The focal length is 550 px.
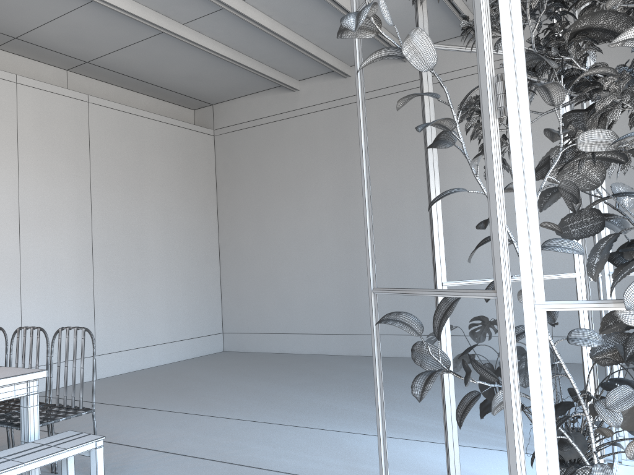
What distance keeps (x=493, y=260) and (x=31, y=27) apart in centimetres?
684

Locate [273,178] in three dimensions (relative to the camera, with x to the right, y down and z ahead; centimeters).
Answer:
(-71, -97, 897)

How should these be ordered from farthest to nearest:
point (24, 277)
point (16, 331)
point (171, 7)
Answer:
1. point (24, 277)
2. point (171, 7)
3. point (16, 331)

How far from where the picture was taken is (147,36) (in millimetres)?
6890

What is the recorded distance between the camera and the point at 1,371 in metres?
3.08

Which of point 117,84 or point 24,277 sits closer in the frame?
point 24,277

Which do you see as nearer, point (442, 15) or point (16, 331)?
point (16, 331)

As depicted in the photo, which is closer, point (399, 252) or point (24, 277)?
point (24, 277)

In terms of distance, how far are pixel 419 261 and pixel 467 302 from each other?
0.84 metres

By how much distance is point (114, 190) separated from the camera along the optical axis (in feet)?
25.6

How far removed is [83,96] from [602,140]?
7.24m

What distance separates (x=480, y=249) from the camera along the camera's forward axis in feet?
23.6

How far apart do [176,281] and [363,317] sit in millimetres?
2990

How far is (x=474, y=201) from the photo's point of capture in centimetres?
724

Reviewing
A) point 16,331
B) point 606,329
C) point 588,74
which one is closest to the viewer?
point 588,74

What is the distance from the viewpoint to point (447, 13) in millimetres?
6726

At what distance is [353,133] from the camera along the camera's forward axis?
8.21 m

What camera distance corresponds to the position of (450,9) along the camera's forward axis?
6276mm

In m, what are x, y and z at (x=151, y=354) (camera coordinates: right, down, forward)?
(-2.44, 1.73, 8.10)

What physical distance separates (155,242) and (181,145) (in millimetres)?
1728

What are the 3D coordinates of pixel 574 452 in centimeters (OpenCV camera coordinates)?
(91, 76, 194)

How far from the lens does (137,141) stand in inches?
323

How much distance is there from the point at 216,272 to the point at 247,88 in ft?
10.3
